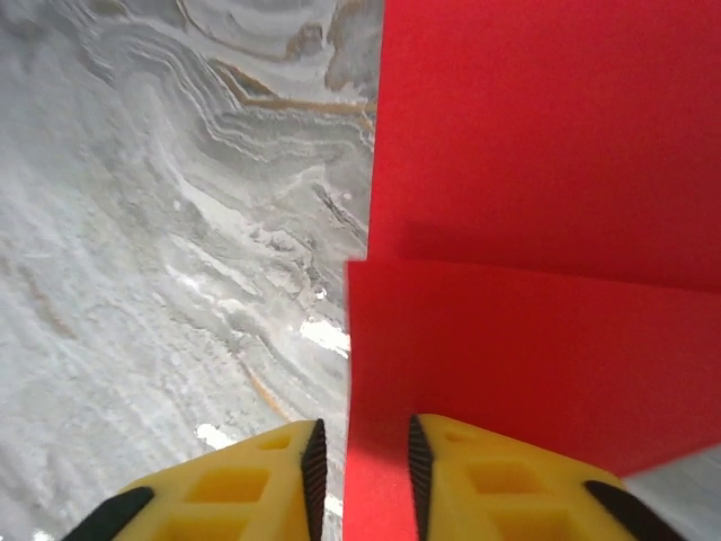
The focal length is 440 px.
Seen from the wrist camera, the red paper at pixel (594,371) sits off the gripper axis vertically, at 1.8 centimetres up.
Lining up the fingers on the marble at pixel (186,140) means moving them 4.8 centimetres to the left and 5.4 centimetres up.
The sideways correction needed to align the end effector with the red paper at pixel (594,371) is 4.4 centimetres to the right.
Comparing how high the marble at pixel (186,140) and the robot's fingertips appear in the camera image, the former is higher.
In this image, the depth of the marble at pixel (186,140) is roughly 11.7 centimetres.
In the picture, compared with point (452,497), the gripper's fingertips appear higher.
